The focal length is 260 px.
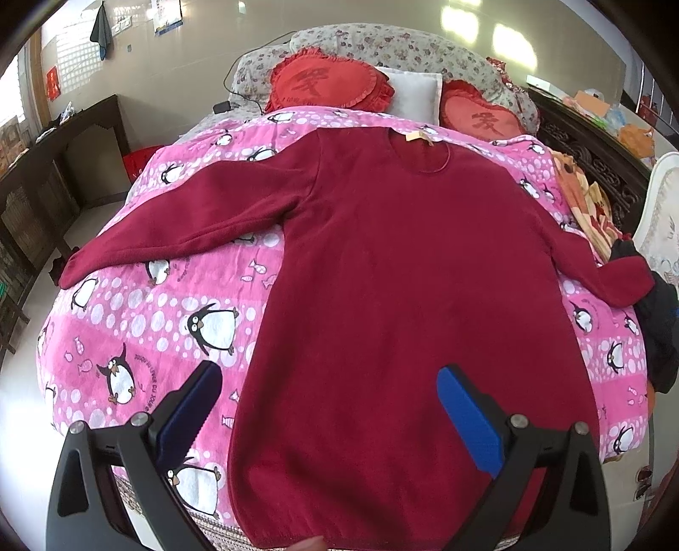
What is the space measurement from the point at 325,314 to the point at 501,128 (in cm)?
97.5

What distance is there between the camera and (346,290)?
23.7 centimetres

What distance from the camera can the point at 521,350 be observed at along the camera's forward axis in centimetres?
19.5

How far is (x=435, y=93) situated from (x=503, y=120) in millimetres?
283

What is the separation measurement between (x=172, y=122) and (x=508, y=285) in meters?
1.697

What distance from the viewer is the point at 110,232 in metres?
0.263

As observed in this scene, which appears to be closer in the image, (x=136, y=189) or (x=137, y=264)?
(x=137, y=264)

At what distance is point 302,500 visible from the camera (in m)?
0.132

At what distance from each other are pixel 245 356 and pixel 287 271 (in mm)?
88

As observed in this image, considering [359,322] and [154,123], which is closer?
[359,322]

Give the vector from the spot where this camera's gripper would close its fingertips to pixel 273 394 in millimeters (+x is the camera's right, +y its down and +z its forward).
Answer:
(-41, 43, 50)

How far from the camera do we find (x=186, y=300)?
0.233 meters

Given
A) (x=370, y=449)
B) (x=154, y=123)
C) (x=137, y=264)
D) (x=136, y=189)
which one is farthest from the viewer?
(x=154, y=123)

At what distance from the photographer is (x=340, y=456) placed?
0.514 ft

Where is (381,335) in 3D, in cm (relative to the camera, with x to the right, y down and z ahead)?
(4.5, 3.8, 21.2)

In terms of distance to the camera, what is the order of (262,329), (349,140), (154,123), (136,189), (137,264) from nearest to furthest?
1. (262,329)
2. (137,264)
3. (349,140)
4. (136,189)
5. (154,123)

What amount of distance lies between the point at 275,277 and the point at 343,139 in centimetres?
24.4

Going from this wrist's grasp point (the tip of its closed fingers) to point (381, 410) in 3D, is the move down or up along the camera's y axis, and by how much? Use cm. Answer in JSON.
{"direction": "down", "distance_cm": 5.5}

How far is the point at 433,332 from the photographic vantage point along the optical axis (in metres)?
0.211

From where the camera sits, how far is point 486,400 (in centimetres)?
7.5

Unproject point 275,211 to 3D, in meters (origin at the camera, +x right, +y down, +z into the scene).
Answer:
(-0.061, -0.090, 0.286)

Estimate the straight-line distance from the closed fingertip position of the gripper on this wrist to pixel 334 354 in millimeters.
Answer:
74

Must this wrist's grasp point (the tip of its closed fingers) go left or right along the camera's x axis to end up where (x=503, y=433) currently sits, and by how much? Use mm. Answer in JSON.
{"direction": "right", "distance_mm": 55}

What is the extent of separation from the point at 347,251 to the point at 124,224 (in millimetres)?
302

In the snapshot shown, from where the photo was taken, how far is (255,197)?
0.989ft

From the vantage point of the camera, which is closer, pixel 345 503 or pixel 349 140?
pixel 345 503

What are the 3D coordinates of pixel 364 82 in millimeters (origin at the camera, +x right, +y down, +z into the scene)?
(111, -623, 590)
